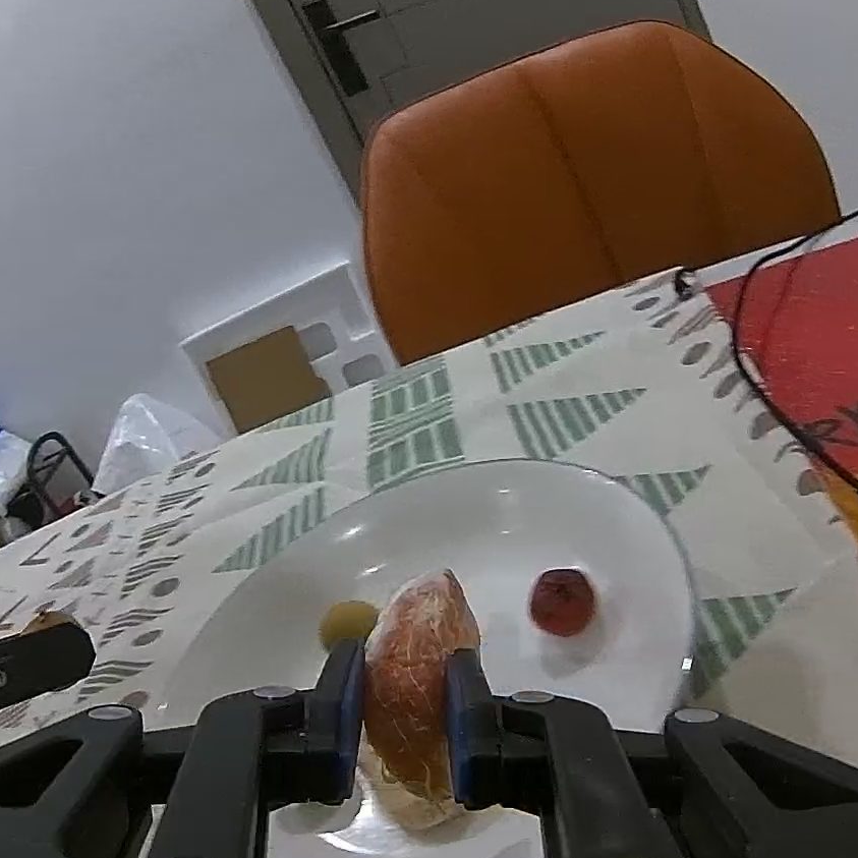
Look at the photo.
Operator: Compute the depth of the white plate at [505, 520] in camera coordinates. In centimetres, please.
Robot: Around 31.1 centimetres
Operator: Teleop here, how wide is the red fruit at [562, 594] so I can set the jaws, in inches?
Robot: Around 0.9 inches
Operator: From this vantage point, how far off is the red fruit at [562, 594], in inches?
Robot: Around 10.3 inches
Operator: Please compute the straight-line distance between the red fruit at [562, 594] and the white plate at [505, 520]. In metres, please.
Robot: Around 0.057 metres
